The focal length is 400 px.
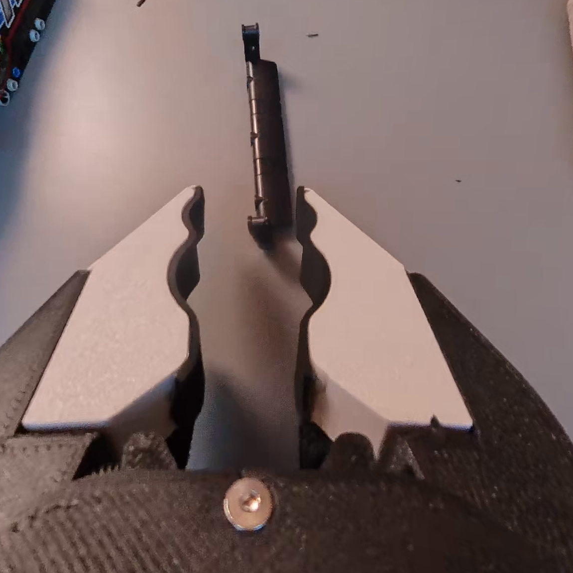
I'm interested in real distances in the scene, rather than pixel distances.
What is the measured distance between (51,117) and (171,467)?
0.19m

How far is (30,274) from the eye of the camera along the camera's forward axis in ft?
0.53

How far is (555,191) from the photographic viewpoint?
0.18 meters

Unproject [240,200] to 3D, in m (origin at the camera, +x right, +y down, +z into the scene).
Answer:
(-0.021, -0.040, 0.174)

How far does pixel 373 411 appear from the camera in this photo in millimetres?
70

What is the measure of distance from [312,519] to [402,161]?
16.4cm

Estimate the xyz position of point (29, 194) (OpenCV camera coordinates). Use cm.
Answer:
(-11.6, -4.2, 16.7)

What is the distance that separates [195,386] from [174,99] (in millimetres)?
157

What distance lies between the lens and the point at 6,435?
61 mm

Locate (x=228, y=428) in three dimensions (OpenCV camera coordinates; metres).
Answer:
(-0.022, 0.050, 0.155)

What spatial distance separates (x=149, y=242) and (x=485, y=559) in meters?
0.09

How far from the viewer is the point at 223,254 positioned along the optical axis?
6.63 inches

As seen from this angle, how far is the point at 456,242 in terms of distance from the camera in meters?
0.18

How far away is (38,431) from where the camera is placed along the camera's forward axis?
6.3 centimetres

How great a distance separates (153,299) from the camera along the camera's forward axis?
3.36 inches

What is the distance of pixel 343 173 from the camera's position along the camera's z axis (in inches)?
7.10
